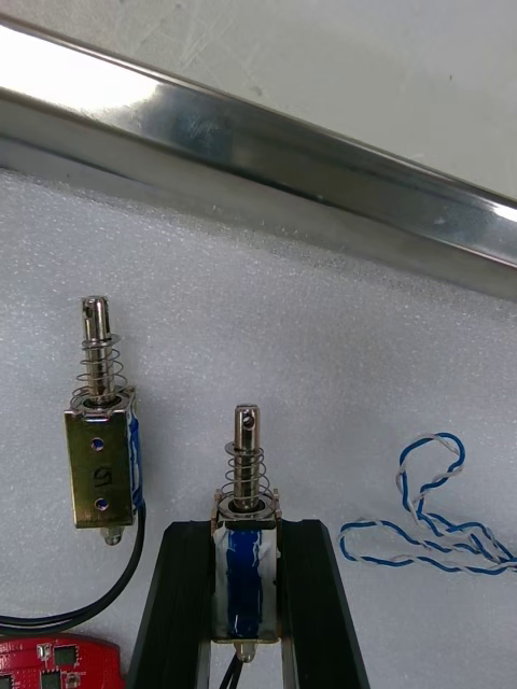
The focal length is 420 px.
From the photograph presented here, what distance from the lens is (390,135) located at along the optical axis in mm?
105

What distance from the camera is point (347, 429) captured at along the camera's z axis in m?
0.12

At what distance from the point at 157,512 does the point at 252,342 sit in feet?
0.18

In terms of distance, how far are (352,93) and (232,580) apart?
0.12 meters

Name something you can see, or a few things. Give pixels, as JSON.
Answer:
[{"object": "black wire", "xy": [97, 603]}]

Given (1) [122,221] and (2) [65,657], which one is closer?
(1) [122,221]

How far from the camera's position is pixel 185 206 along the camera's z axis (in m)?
0.10

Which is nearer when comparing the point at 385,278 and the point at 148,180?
the point at 148,180

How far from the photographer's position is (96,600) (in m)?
0.12

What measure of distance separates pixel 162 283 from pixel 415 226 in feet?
0.19

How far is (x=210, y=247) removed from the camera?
4.06 inches

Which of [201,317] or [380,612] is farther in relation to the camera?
[380,612]

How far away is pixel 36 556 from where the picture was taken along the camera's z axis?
0.12 m

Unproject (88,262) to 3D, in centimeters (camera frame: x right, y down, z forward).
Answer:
(-3.8, -1.7, 10.0)

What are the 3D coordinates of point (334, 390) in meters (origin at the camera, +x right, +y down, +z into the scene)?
(0.024, 0.015, 0.116)

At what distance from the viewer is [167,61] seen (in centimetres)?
9.5

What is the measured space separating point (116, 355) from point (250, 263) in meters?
0.04

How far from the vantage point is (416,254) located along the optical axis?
0.09m
